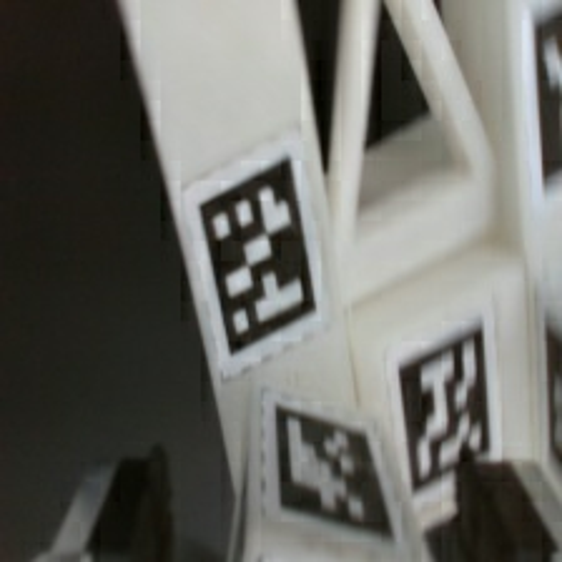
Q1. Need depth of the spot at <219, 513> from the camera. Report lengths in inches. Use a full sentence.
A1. In this image, the depth of the spot at <219, 513> is roughly 7.9 inches.

